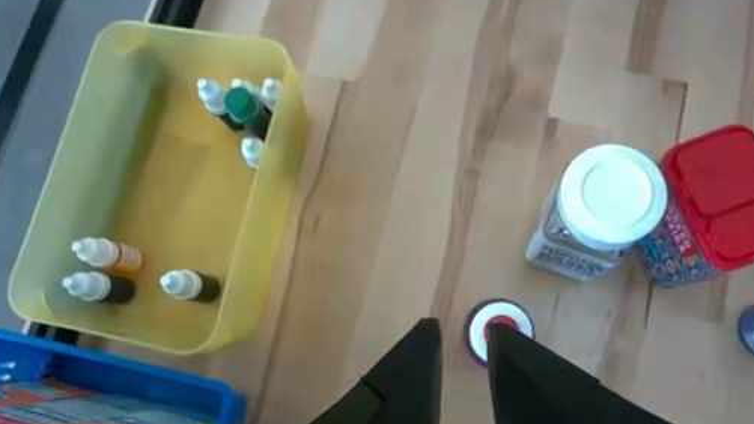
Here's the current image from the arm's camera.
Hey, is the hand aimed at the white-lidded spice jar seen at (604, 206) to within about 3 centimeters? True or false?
false
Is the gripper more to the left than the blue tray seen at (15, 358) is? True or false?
false
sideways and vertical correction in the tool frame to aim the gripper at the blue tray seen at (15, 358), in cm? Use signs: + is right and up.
-24.8, -9.8
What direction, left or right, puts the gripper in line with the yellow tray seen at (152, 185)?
left
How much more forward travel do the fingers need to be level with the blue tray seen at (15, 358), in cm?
14.8
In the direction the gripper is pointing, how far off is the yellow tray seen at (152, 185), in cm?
24.4
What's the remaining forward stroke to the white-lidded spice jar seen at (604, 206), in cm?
10.5
